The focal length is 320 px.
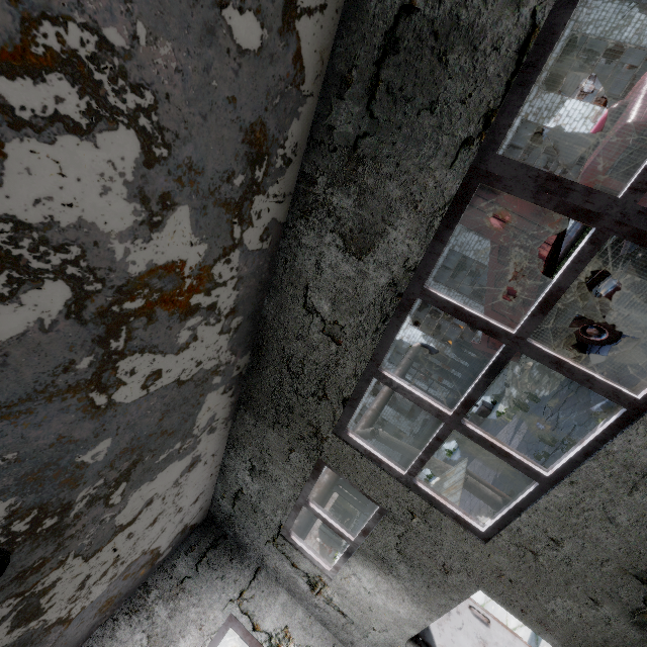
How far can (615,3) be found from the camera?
17375mm

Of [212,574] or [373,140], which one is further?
[212,574]

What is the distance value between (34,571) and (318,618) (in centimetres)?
589

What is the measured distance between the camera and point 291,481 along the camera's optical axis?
597 cm

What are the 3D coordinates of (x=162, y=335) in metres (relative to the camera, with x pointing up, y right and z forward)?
(-0.12, -1.70, 3.41)

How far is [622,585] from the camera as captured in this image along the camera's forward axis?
3.62 m

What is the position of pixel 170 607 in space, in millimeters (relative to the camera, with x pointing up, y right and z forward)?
(-5746, -3103, 6555)

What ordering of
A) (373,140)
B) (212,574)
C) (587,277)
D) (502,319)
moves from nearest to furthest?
1. (373,140)
2. (212,574)
3. (587,277)
4. (502,319)

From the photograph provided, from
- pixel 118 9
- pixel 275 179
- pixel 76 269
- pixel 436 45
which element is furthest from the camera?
pixel 275 179

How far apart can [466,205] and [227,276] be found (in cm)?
269

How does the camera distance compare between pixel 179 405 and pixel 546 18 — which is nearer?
pixel 546 18

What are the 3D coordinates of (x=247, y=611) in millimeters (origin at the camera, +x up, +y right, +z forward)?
(-6119, -1624, 6883)

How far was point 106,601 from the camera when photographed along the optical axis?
5.70 meters

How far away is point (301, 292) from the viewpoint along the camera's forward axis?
4.48m

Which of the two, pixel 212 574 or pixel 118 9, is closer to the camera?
pixel 118 9

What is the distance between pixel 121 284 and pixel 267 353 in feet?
9.01

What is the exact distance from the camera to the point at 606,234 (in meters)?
2.77

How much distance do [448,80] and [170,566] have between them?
31.8 ft

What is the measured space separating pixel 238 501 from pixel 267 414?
2895 millimetres

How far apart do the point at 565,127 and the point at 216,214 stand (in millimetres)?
25540

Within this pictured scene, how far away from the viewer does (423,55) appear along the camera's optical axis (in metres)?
2.96

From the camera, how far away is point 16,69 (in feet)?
5.20

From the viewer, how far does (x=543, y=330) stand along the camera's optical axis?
11766 mm
